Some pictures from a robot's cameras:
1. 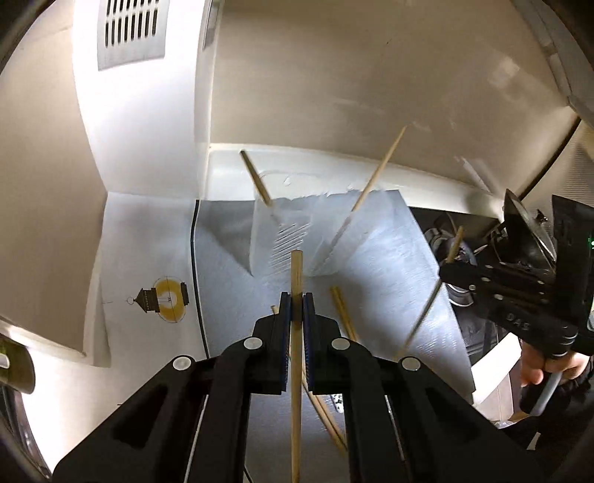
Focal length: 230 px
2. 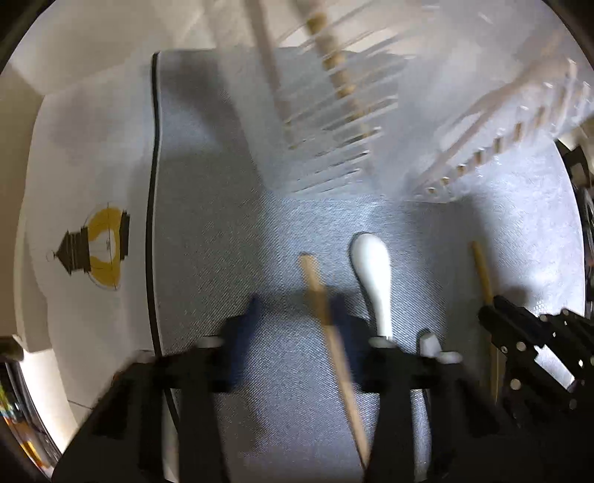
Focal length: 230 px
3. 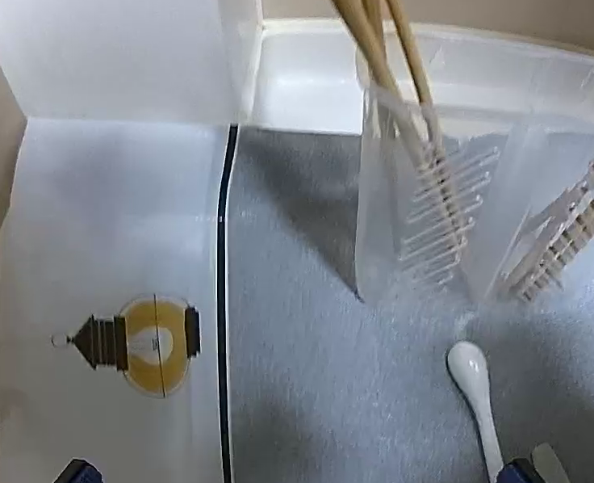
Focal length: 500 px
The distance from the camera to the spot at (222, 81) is 11.0 in.
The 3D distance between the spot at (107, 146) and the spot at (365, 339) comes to 7.8 in.
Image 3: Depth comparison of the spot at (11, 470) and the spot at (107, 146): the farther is the spot at (107, 146).
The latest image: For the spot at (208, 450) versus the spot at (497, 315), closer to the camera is the spot at (208, 450).
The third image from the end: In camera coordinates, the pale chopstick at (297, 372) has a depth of 4.5 in.
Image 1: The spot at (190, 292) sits 10.7 in from the camera.
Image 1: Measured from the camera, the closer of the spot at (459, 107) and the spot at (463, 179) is the spot at (459, 107).
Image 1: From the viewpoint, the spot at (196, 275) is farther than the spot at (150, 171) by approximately 2.1 in.
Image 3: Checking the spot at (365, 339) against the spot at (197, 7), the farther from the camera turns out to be the spot at (365, 339).
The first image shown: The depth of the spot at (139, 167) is 8.8 in.
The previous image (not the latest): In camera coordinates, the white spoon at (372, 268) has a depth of 5.5 in.
